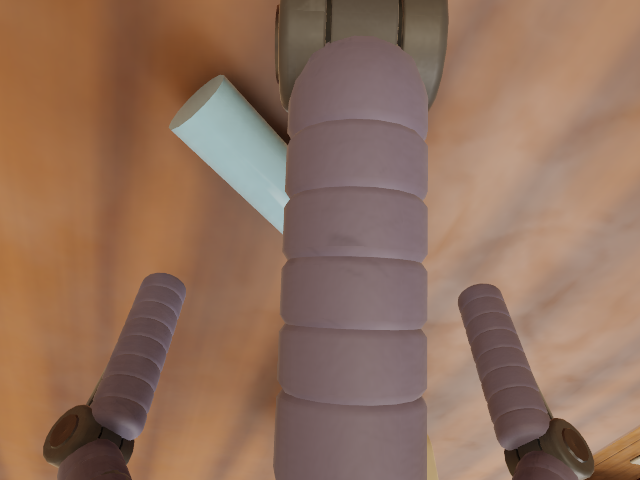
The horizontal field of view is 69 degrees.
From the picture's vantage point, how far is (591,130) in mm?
152

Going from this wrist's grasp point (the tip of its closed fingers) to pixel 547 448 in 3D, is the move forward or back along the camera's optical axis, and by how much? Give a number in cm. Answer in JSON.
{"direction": "back", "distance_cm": 2.1}

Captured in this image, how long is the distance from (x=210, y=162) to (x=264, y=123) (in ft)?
0.065

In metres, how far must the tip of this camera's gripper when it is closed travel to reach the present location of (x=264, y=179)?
0.024

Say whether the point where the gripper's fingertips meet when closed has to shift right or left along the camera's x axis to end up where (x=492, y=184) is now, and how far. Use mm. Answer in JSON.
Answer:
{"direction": "right", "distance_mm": 59}

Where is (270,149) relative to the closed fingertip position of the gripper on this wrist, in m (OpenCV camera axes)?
(-0.017, -0.021, 0.007)

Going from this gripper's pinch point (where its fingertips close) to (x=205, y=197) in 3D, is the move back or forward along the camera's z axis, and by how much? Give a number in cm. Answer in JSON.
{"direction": "forward", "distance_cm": 3.9}

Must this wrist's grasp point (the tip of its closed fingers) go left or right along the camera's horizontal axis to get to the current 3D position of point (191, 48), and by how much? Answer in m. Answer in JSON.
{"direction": "left", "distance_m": 0.039}

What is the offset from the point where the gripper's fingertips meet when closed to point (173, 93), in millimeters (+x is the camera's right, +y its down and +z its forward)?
(-47, -39, 13)

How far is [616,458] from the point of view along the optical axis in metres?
2.032

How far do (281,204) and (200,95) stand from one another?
3.9cm

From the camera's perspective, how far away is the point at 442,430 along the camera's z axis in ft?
0.952

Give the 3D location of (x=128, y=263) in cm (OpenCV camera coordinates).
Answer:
(-7.9, 1.0, 19.3)

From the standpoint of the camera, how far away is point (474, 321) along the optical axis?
0.452 ft

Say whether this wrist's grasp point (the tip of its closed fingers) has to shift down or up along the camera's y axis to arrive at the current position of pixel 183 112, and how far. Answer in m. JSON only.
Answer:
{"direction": "up", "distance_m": 0.031}

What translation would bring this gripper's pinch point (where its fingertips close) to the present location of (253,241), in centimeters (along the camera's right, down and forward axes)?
(-2.8, 0.7, 5.4)

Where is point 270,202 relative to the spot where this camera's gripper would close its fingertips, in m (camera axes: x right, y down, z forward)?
(-0.017, -0.006, 0.013)

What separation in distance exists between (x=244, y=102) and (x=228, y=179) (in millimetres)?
23

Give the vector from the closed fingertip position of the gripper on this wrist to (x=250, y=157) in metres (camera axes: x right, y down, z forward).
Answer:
(-0.022, -0.018, 0.004)

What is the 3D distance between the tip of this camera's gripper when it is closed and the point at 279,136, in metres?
0.033
